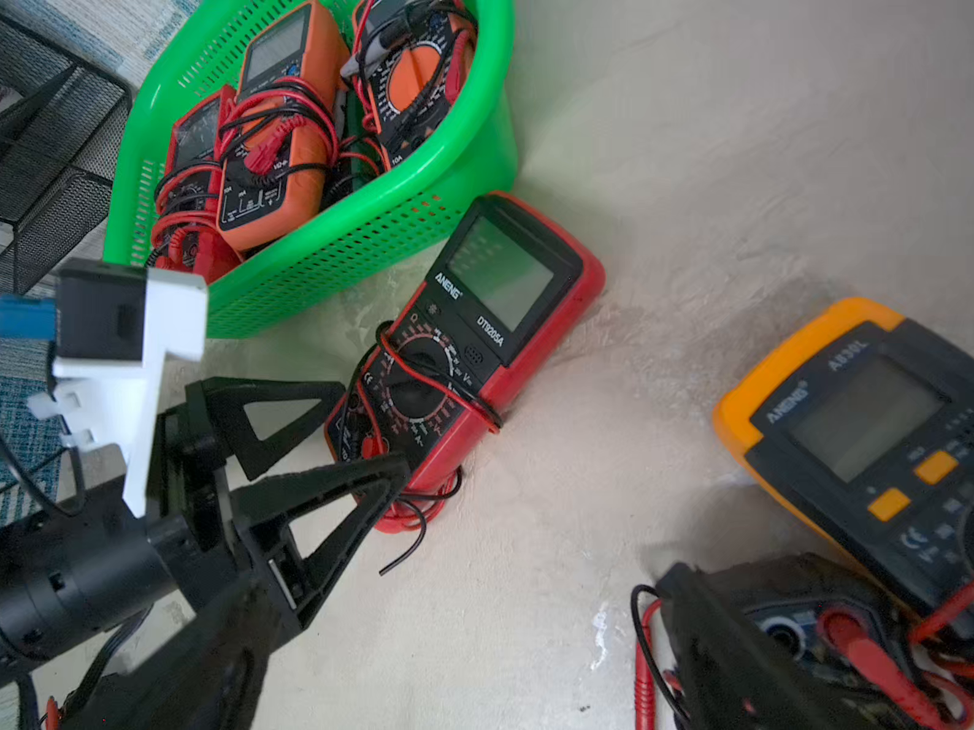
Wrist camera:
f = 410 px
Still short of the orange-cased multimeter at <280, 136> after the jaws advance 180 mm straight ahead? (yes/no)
Yes.
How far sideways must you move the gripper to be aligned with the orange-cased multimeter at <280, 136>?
Looks like 122 mm to the left.
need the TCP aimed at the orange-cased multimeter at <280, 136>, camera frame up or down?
It's up.
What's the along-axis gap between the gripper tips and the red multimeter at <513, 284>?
Around 145 mm forward.
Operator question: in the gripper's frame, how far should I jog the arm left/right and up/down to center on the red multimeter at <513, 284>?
Shift 22 mm to the right and 27 mm up.
